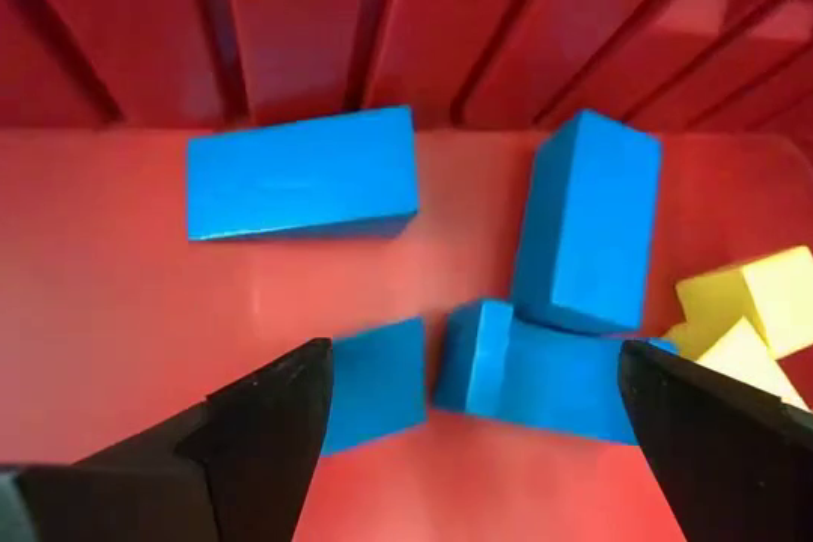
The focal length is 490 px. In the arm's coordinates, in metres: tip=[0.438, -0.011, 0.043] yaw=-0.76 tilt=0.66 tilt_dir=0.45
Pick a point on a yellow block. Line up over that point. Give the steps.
Yellow block: at (768, 291)
Going straight down, the gripper lands at: (436, 371)
Error right in the image: about 0.105 m
Error up in the image: about 0.025 m
Image right, in the arm's axes = (cos(yaw), sin(yaw)) = (cos(-0.76), sin(-0.76)) = (0.725, -0.689)
Image up, in the arm's axes = (-sin(yaw), cos(yaw)) = (0.689, 0.725)
Move = error right * image right + error up * image up = 0.105 * (0.725, -0.689) + 0.025 * (0.689, 0.725) = (0.093, -0.054) m
New position = tip + move = (0.438, -0.011) + (0.093, -0.054) = (0.531, -0.065) m
Length of the move = sqrt(0.093^2 + (-0.054)^2) = 0.108 m
Lined up already (within 0.02 m)? 0.108 >= 0.02, so no
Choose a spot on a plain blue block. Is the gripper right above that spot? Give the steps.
Plain blue block: at (377, 408)
Going straight down, the gripper lands at: (436, 371)
Error right in the image: about -0.017 m
Error up in the image: about -0.011 m
Image right, in the arm's axes = (cos(yaw), sin(yaw)) = (cos(-0.76), sin(-0.76)) = (0.725, -0.689)
Image up, in the arm's axes = (-sin(yaw), cos(yaw)) = (0.689, 0.725)
Move = error right * image right + error up * image up = -0.017 * (0.725, -0.689) + (-0.011) * (0.689, 0.725) = (-0.020, 0.004) m
New position = tip + move = (0.438, -0.011) + (-0.020, 0.004) = (0.418, -0.007) m
Length of the move = sqrt((-0.020)^2 + 0.004^2) = 0.02040 m
Lined up (within 0.02 m)? 0.02040 >= 0.02, so no
